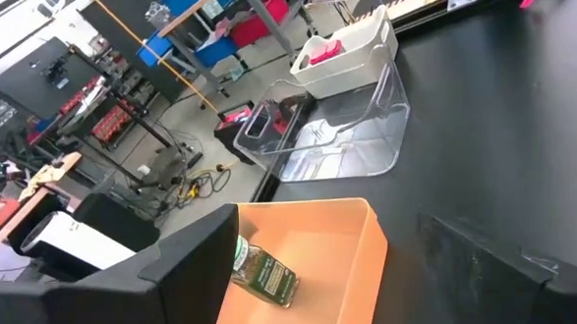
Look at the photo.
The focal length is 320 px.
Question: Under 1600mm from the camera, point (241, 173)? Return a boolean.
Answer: False

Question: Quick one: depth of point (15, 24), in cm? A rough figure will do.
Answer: 426cm.

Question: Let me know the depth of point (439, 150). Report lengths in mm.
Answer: 407mm.

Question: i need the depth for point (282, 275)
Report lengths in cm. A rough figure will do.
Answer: 38cm.

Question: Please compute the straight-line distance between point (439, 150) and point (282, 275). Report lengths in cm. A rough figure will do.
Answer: 25cm.

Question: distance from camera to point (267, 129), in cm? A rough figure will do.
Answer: 60cm.

